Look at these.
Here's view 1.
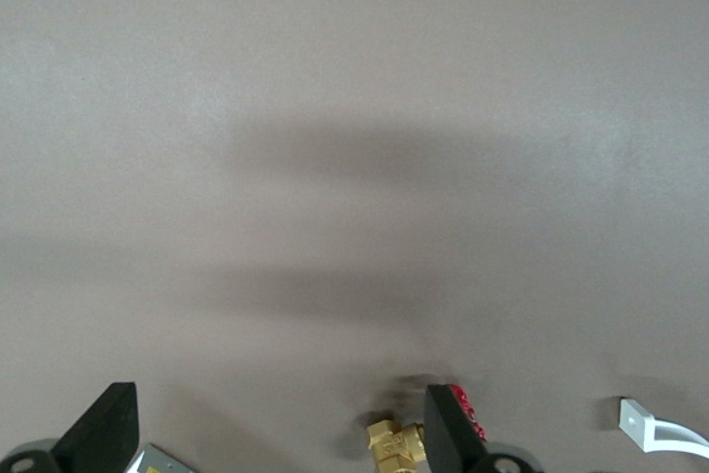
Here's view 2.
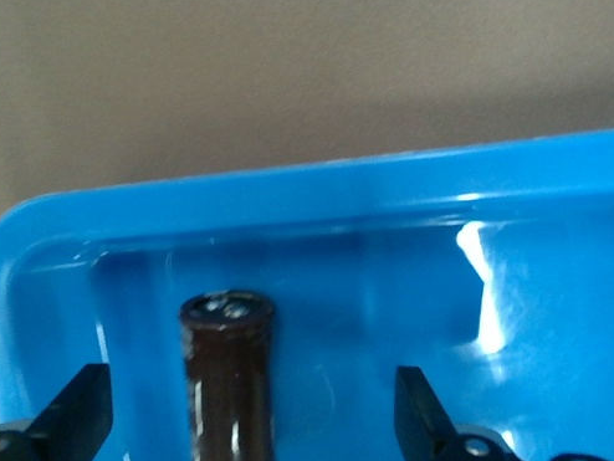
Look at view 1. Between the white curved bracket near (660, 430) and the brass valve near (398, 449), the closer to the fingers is the brass valve.
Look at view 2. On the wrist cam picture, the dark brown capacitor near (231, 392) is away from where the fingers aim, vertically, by 1.1 centimeters up.
